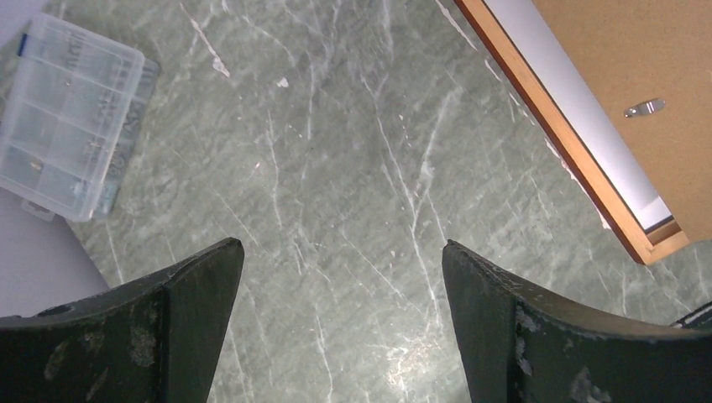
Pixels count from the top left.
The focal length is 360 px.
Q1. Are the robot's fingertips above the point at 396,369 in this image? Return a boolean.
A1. true

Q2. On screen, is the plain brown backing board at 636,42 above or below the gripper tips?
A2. above

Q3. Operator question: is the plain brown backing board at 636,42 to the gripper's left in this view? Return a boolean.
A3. false

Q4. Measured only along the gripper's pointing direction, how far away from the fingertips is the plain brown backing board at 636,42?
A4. 6.2 in

